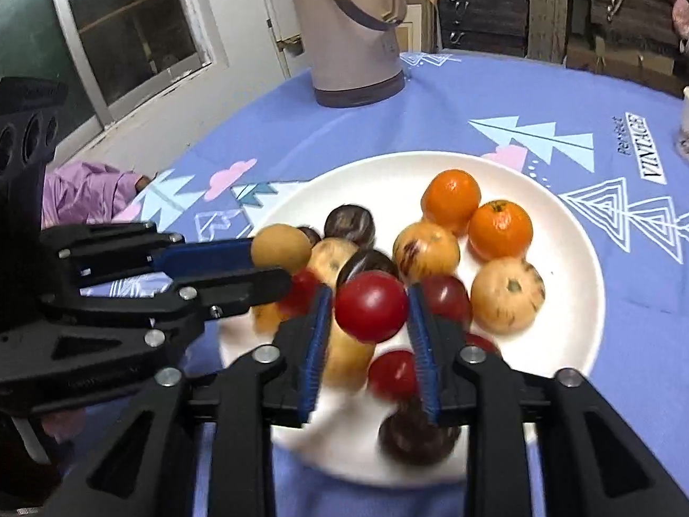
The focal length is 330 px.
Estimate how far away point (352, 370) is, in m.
0.161
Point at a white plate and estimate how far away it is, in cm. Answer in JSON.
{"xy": [565, 336], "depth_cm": 15.9}
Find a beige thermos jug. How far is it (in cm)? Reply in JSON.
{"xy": [348, 7], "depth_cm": 37.2}
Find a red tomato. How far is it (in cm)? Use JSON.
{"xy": [371, 305], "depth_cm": 10.7}
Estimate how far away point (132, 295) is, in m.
0.269
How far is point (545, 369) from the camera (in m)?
0.151
